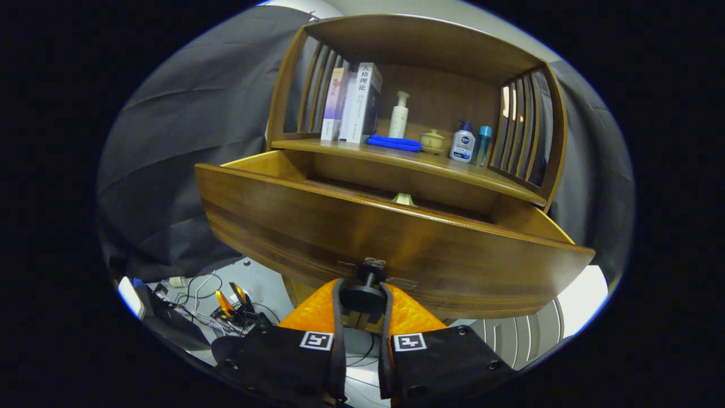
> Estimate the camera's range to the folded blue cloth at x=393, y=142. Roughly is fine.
43 cm
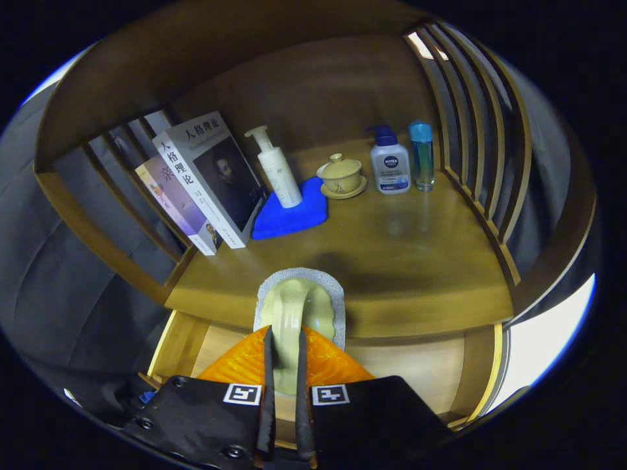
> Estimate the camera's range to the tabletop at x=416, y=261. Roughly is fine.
25 cm
